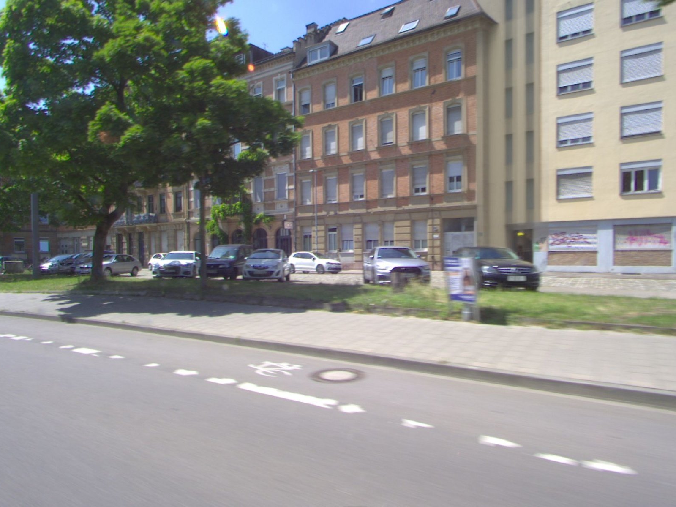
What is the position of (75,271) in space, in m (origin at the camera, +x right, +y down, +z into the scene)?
(-14.89, 1.01, 24.19)

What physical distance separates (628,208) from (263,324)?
20.5 metres

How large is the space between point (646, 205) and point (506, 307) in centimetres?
1712

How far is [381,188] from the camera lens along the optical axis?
28667mm

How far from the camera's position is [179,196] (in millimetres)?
41349

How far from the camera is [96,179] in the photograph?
58.1 feet

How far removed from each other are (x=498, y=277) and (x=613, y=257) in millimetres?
13847

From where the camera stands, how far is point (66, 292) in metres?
16.7

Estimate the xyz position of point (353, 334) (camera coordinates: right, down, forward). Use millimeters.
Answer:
(295, 1430, 7583)

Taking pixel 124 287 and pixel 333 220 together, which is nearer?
pixel 124 287

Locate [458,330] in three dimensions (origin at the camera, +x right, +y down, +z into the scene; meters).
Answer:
(2.19, 1.35, 7.46)

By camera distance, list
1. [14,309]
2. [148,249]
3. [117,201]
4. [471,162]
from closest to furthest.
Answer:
[471,162], [14,309], [117,201], [148,249]

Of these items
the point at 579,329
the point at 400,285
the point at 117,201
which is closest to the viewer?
the point at 579,329

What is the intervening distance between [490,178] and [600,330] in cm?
1902

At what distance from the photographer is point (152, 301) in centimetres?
1345

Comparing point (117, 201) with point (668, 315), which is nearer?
point (668, 315)

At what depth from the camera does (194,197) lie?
3968 cm

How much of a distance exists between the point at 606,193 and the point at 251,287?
61.1 feet

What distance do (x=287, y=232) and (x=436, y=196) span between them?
42.1ft

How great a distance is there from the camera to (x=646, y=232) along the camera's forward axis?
20.3 meters

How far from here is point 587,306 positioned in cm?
864

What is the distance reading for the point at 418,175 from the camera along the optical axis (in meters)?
27.2

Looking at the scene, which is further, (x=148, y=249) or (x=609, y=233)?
(x=148, y=249)
